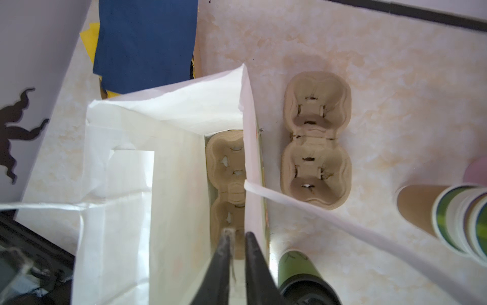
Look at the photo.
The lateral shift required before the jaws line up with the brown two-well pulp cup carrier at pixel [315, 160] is 5.9 in right.
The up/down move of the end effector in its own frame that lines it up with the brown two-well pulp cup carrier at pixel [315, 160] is 3.1 in down.
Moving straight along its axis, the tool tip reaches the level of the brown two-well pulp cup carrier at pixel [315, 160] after 8.1 in.
